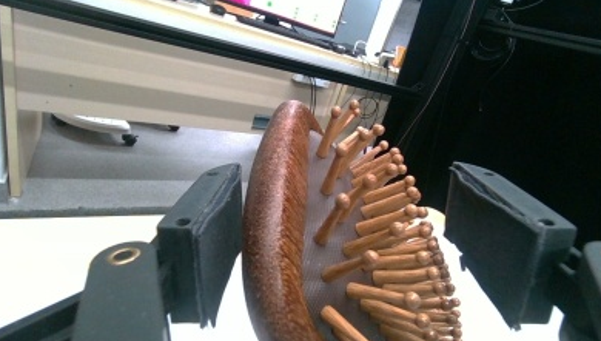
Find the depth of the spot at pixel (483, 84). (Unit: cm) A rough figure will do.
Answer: 130 cm
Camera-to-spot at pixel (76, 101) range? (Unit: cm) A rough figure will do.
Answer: 111 cm
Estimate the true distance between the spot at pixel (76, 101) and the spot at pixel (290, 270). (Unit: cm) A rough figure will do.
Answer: 130 cm
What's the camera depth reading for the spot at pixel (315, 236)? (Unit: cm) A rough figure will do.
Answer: 6 cm
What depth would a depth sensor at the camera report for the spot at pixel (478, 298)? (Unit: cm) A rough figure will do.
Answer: 37 cm
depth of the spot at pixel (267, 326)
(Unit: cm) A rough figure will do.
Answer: 6 cm
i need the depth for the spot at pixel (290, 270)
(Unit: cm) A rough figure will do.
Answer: 6 cm
